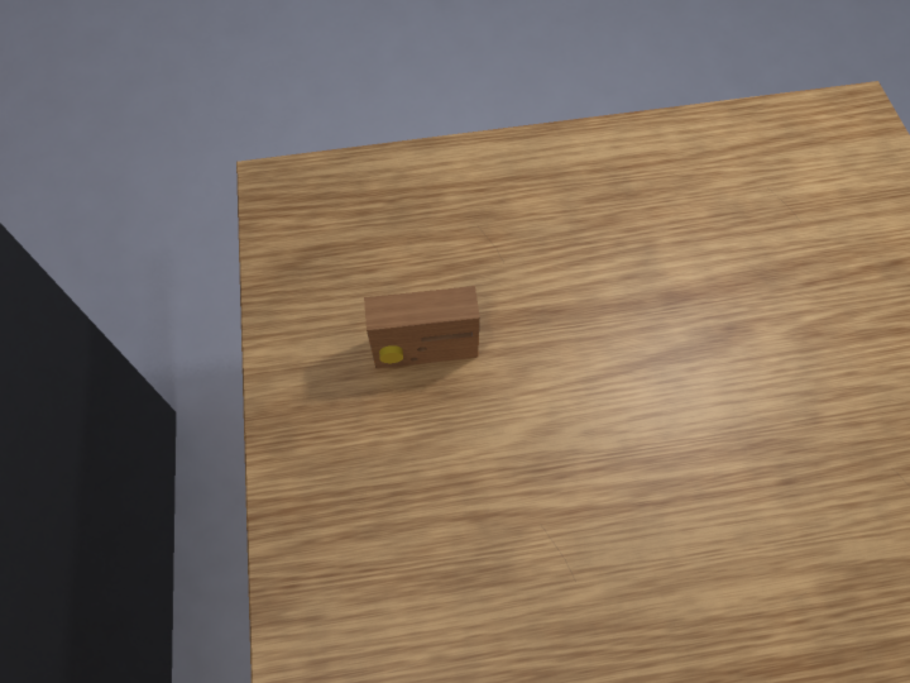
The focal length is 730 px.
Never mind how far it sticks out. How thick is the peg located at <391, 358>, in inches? 1
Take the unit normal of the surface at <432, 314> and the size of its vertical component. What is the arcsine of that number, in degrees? 90
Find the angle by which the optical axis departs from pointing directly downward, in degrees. 27
